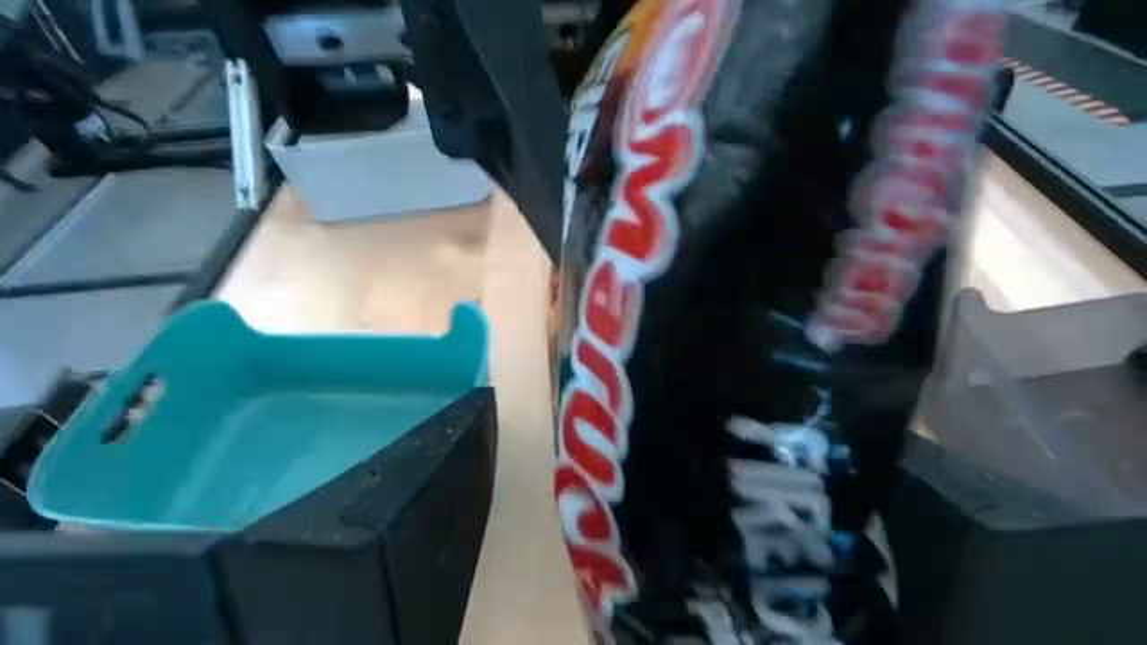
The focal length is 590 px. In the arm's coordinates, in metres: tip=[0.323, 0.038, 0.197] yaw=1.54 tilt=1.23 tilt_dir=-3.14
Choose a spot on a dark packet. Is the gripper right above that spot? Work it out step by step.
Dark packet: pixel (753, 341)
Going straight down, the gripper lands at: (628, 423)
Gap right in the image: about 0.014 m
Gap up in the image: about -0.023 m, after correcting for the viewing angle (in raw pixels, the point is above the landing spot)
Image right, in the arm's axes = (cos(yaw), sin(yaw)) = (cos(1.54), sin(1.54)) = (0.031, 1.000)
Image up, in the arm's axes = (-sin(yaw), cos(yaw)) = (-1.000, 0.031)
Move = gap right * image right + gap up * image up = 0.014 * (0.031, 1.000) + (-0.023) * (-1.000, 0.031) = (0.023, 0.013) m
Target = tip + move = (0.323, 0.038) + (0.023, 0.013) = (0.346, 0.051) m
Distance to move = sqrt(0.023^2 + 0.013^2) = 0.026 m
Lined up (within 0.02 m)? 0.026 >= 0.02, so no
